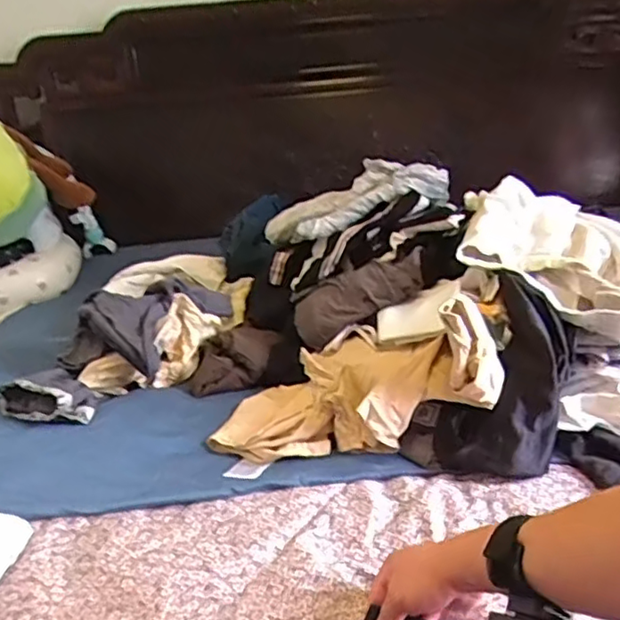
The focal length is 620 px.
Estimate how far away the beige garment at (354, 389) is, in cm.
81.7
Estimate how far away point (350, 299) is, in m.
0.898
